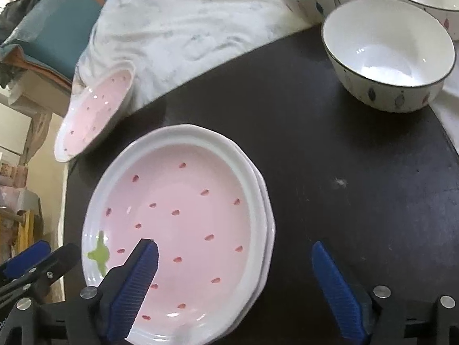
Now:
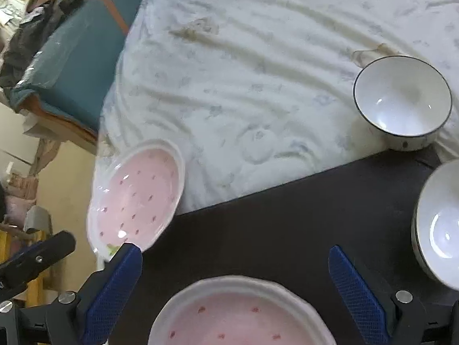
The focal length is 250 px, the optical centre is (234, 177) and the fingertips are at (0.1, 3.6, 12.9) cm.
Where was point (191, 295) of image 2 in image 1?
[124, 162]
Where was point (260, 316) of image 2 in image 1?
[188, 171]
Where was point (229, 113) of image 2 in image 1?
[178, 33]
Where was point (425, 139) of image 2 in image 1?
out of view
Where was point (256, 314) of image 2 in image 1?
[185, 169]
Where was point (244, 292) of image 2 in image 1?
[170, 143]
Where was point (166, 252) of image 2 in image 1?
[113, 143]
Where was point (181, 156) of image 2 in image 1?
[136, 68]
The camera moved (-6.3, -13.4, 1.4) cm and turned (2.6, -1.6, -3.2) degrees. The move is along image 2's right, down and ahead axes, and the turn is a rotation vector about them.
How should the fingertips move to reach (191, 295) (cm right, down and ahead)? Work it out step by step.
Same point in image 1: (124, 162)
Lens distortion: too large to triangulate
Estimated depth: about 23.5 cm
Right of the camera: about -4.5 cm
Down from the camera: about 12.3 cm
From the fingertips = (right, down, depth) - fingertips = (-4.5, 12.3, 23.5) - (0.1, 3.6, 12.9) = (-4.6, 8.7, 10.6) cm
Between the fingers? no
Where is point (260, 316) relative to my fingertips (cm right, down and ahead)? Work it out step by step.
Same point in image 1: (188, 171)
Lens distortion: too large to triangulate
Estimated depth: about 21.9 cm
Right of the camera: about 2.6 cm
Down from the camera: about 13.7 cm
From the fingertips = (right, down, depth) - fingertips = (2.6, 13.7, 21.9) - (0.1, 3.6, 12.9) = (2.5, 10.1, 9.0) cm
Between the fingers? no
